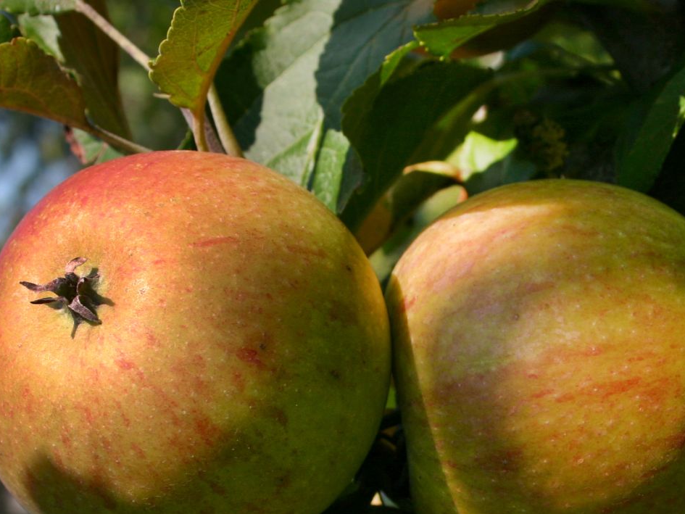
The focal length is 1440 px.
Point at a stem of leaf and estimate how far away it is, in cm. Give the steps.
Pixel: (223, 123)
Opposite edges: (208, 88), (238, 156)
Span in pixels = sqrt((238 - 208)^2 + (156 - 88)^2) = 74 px
Physical span: about 1.6 cm
Depth = focal length * physical span / span in pixels = 1440 * 1.6 / 74 = 31.1 cm
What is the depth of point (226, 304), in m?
0.25
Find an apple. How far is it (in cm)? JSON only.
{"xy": [177, 360], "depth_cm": 24.6}
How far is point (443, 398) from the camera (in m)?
0.26
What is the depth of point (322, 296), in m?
0.26
